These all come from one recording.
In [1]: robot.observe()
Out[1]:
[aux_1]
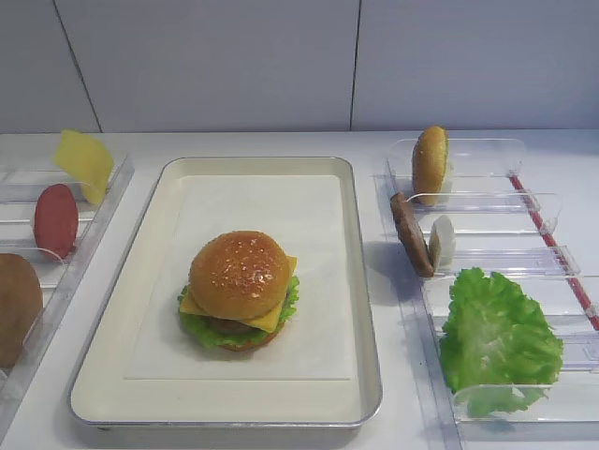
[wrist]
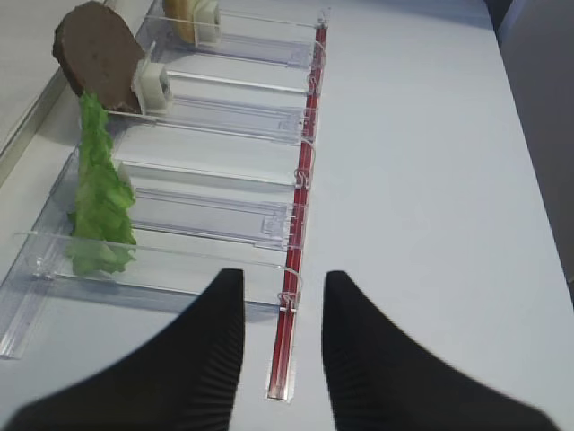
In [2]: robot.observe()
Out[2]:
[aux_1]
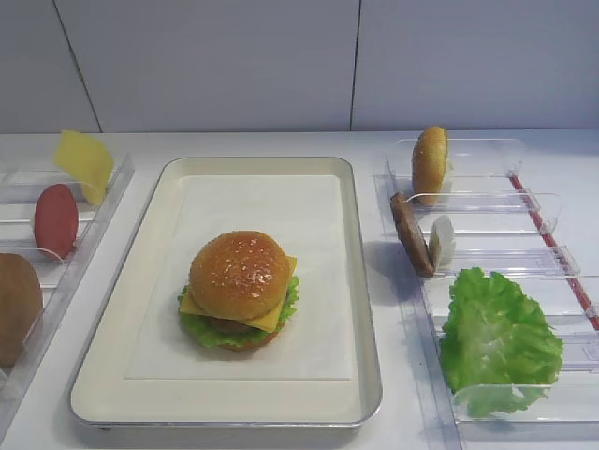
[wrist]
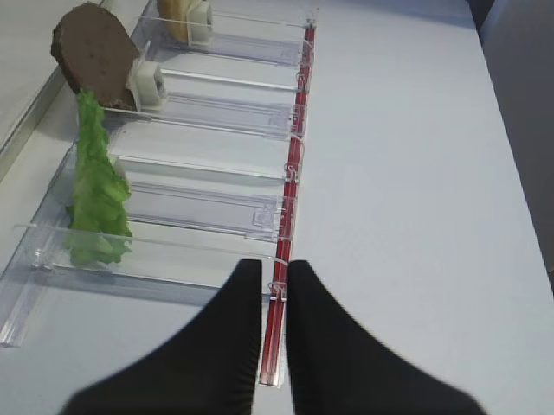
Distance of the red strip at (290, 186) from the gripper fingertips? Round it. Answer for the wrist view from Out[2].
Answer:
0.23 m
